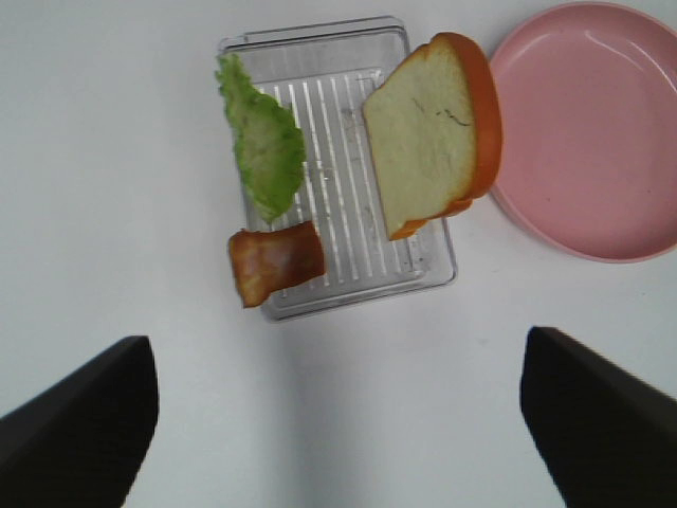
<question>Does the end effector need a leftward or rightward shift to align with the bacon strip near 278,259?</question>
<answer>left</answer>
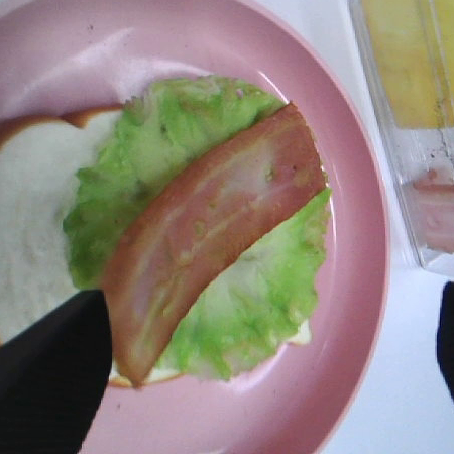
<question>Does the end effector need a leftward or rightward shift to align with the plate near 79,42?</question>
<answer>left</answer>
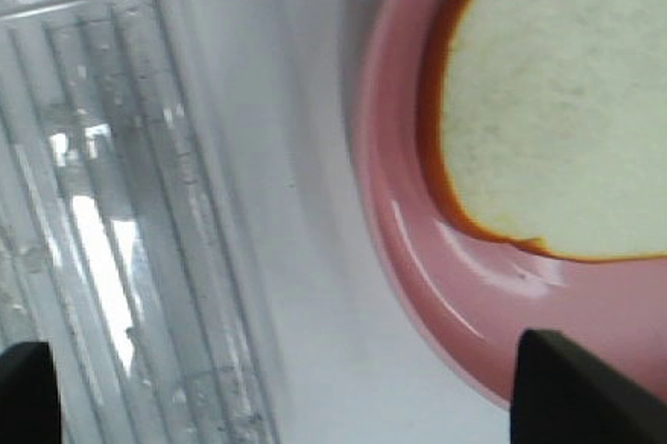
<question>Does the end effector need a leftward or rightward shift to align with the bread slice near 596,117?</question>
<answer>right</answer>
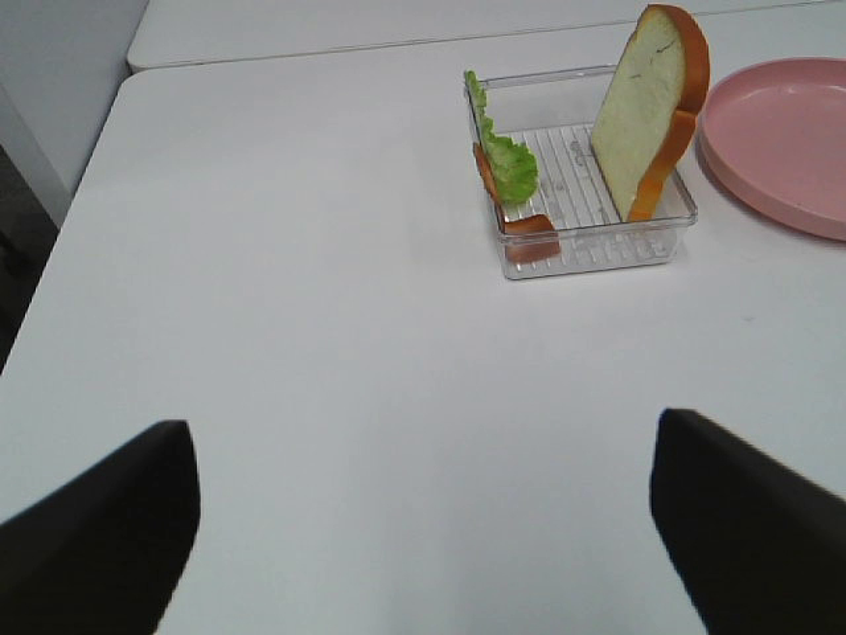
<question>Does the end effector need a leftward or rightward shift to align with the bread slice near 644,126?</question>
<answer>right</answer>
